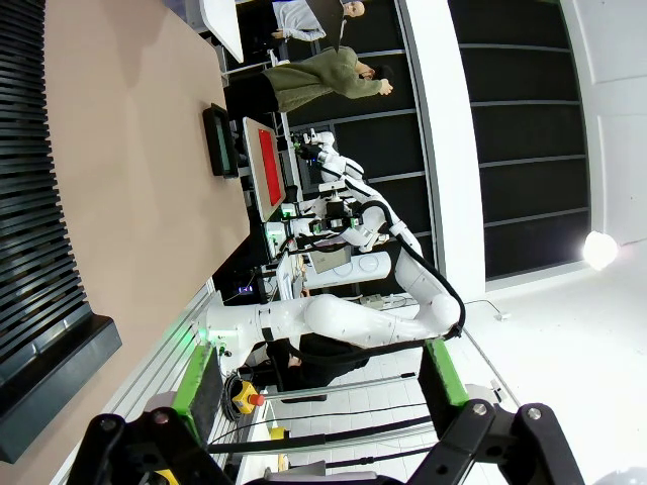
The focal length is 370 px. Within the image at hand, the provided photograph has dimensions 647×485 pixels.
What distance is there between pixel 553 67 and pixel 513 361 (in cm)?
428.6

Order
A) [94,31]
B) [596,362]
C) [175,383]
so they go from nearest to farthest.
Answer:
[94,31]
[175,383]
[596,362]

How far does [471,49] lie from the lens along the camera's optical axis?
4258mm

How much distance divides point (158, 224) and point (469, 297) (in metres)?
5.158

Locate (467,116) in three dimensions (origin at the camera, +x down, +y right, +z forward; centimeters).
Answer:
(-173.8, 191.2, 438.2)

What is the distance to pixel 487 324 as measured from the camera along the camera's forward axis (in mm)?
4326

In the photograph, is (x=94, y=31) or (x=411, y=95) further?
(x=411, y=95)

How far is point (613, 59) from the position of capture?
11.149 feet

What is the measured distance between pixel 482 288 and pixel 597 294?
1.806 meters

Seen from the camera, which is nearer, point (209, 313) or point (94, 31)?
point (94, 31)

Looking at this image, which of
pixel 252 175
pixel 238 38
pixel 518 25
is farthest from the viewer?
pixel 518 25

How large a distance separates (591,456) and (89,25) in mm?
3665

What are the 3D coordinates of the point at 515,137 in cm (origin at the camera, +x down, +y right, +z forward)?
(-158.2, 275.7, 460.7)

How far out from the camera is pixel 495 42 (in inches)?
166.07

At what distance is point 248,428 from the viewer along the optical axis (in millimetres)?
1067

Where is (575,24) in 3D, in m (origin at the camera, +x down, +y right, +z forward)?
(-3.387, 3.831, 3.825)

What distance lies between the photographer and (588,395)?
2683 mm

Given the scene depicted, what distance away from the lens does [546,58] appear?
4.250m

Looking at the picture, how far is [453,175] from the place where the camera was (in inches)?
180.35

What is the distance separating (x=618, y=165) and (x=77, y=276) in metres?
5.986

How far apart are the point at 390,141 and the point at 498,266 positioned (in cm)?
248.3

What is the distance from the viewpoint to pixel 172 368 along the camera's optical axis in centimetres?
75.1
